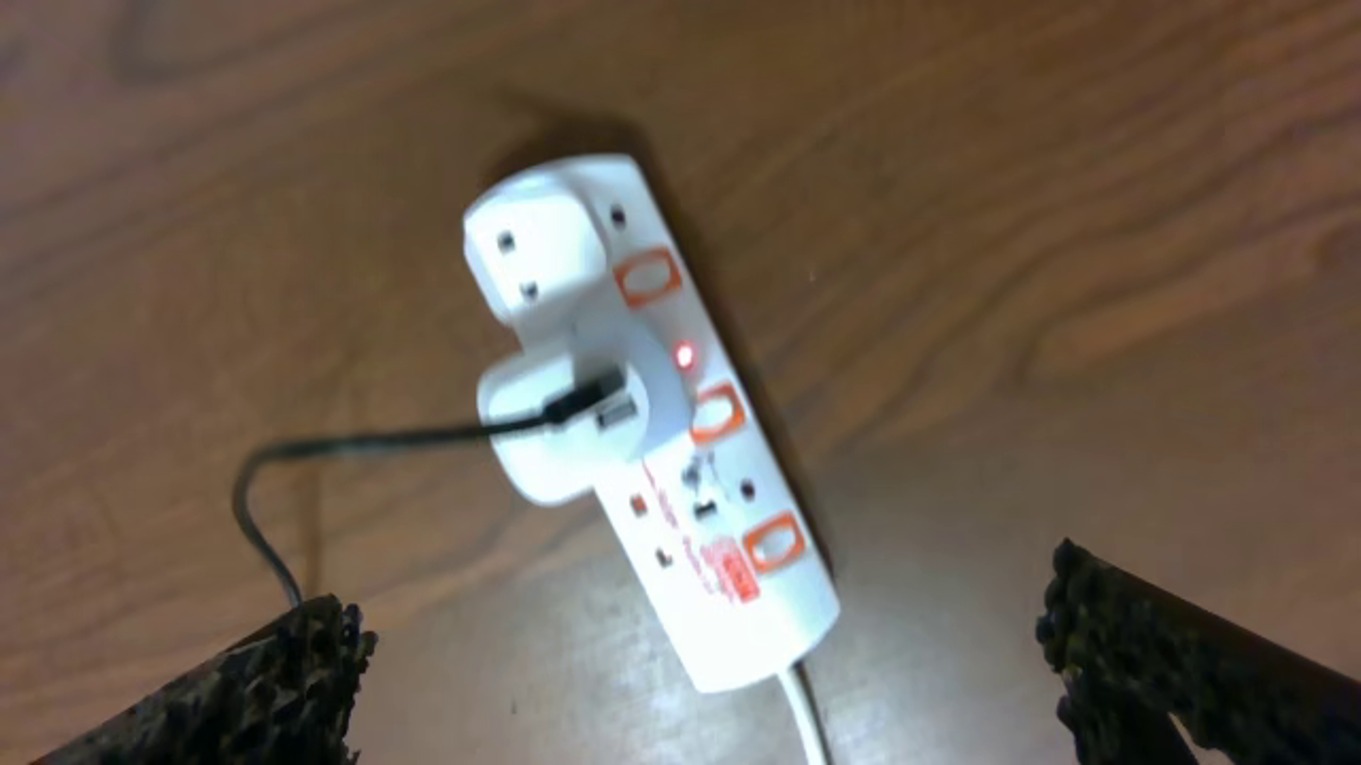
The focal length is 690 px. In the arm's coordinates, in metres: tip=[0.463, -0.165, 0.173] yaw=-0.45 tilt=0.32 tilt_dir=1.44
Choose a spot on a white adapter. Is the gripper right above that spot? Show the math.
White adapter: at (568, 234)
Spot straight below the gripper: (720, 420)
Offset right in the image ≈ -0.054 m
Offset up in the image ≈ 0.066 m
Image right, in the arm's axes = (cos(yaw), sin(yaw)) = (cos(-0.45), sin(-0.45)) = (0.900, -0.435)
Image up, in the arm's axes = (-sin(yaw), cos(yaw)) = (0.435, 0.900)
Move = offset right × image right + offset up × image up = -0.054 × (0.900, -0.435) + 0.066 × (0.435, 0.900) = (-0.020, 0.083) m
Goal = tip + move = (0.463, -0.165) + (-0.020, 0.083) = (0.443, -0.082) m
Distance to move = √((-0.020)² + 0.083²) = 0.085 m
Lined up (within 0.02 m)? 0.085 ≥ 0.02, so no
